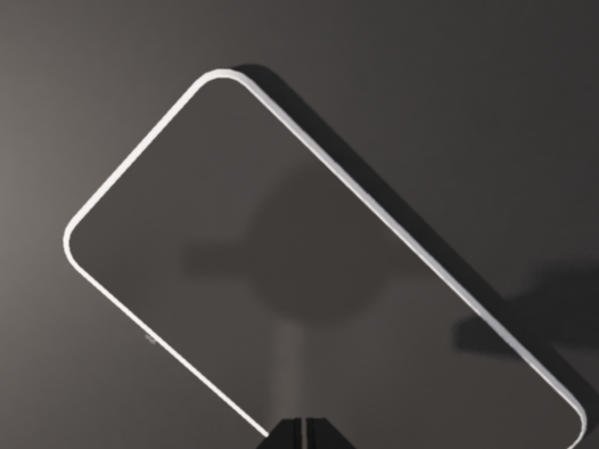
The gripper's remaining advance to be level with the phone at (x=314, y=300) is 4.2 centimetres.
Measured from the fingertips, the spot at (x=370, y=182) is 7.4 centimetres away.
